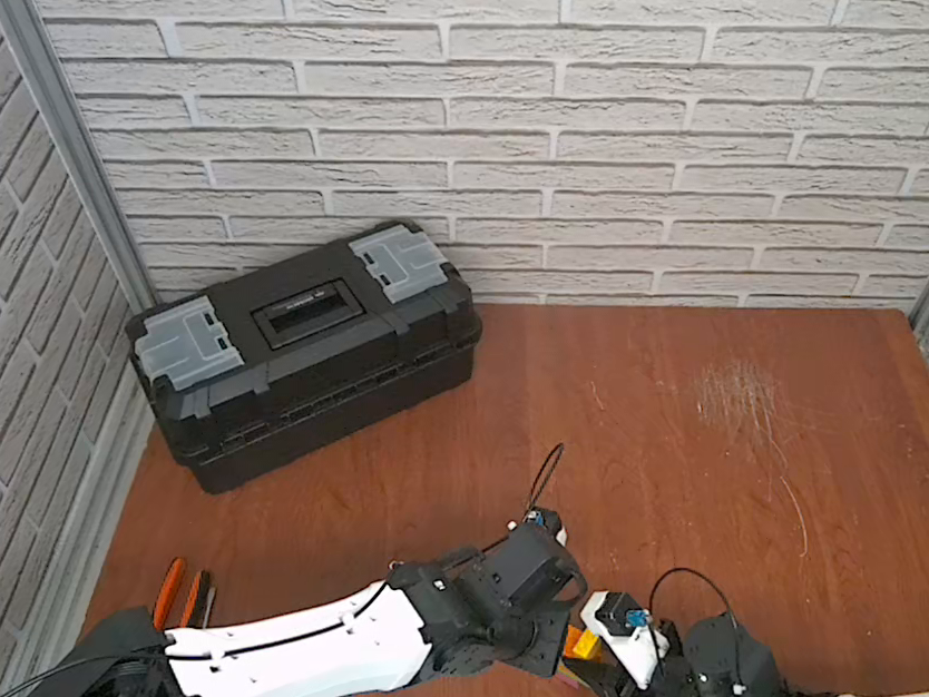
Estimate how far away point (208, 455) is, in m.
0.938
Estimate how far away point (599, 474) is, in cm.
105.1
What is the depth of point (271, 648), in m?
0.497
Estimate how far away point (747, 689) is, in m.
0.650
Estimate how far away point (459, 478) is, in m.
1.048
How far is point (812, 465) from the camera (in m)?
1.066
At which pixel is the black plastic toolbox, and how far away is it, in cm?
(255, 390), 92.6 cm
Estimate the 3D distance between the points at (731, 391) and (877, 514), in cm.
25.2
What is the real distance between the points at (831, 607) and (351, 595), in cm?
62.6
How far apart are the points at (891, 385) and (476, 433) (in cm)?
60.2
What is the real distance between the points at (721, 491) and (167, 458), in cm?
68.3
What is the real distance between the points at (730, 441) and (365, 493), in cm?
49.0
